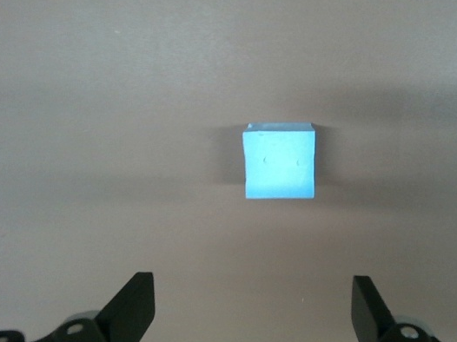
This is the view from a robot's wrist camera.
In this picture, the light blue block is left of the gripper or right?
1: left 2: right
=> 2
What is the remaining forward travel for the fingers to reach the light blue block?
1: 128 mm 2: 64 mm
=> 1
by how far is the light blue block above or below the gripper axis in the wrist cam image
1: 66 mm up 2: 66 mm down
=> 1
